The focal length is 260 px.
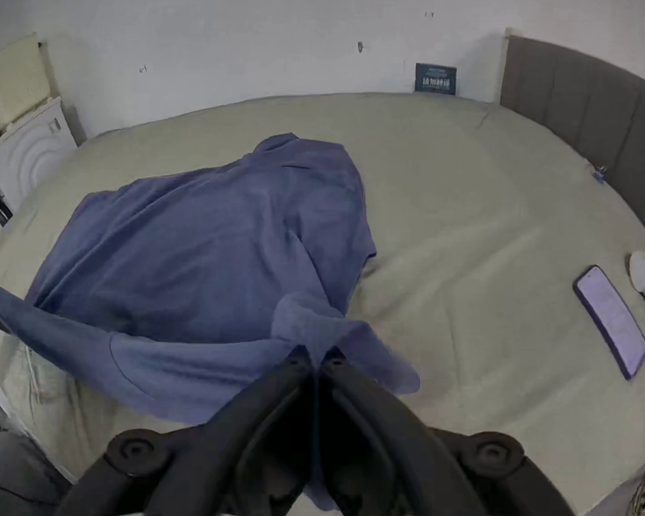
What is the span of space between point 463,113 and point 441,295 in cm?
66.0

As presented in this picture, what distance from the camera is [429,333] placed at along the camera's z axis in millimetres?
224

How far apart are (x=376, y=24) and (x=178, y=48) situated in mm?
817

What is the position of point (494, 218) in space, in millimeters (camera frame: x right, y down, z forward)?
(244, -51, 308)

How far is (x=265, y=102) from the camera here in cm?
82.0

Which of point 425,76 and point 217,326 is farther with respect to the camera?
point 425,76

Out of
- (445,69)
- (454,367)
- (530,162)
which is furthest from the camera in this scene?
(445,69)

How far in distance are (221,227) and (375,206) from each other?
0.686ft

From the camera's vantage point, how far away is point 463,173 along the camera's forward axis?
15.17 inches

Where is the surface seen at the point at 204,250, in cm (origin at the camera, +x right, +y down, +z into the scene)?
(-14.3, -0.7, 29.0)

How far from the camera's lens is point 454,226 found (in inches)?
12.06

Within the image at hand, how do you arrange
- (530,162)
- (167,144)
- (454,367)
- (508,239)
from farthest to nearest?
(167,144)
(530,162)
(508,239)
(454,367)

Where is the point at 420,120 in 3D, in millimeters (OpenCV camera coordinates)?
(257, -352, 569)

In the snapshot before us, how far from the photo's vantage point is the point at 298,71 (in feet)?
2.688

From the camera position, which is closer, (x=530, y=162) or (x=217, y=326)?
(x=217, y=326)

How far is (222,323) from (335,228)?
0.538 feet

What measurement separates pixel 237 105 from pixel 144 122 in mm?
591

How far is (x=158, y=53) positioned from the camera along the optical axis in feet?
2.350

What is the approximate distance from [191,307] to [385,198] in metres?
0.289

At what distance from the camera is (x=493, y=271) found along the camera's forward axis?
257mm

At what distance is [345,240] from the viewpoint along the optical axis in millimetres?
286

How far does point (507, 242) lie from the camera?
11.01 inches

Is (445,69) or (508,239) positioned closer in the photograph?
(508,239)
